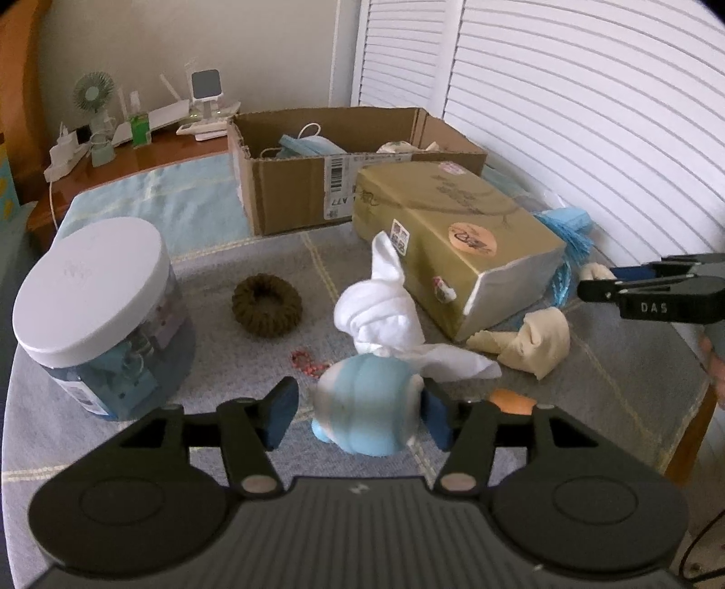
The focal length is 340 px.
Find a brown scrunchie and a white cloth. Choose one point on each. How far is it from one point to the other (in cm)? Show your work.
Brown scrunchie: pixel (268, 306), depth ≈ 20.4 cm
White cloth: pixel (381, 308), depth ≈ 15.8 cm
Offset in the image plane ≈ 6.7 cm
Depth offset = 20.4 - 15.8 = 4.6 cm
Straight-line distance = √(offset in the image plane² + depth offset²) = √(6.7² + 4.6²) = 8.1 cm
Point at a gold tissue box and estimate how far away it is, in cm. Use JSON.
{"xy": [453, 236], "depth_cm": 18.1}
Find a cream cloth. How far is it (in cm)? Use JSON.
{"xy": [535, 345], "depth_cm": 17.6}
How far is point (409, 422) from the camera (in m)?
0.122
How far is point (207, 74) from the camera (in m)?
0.540
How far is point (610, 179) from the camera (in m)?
0.288
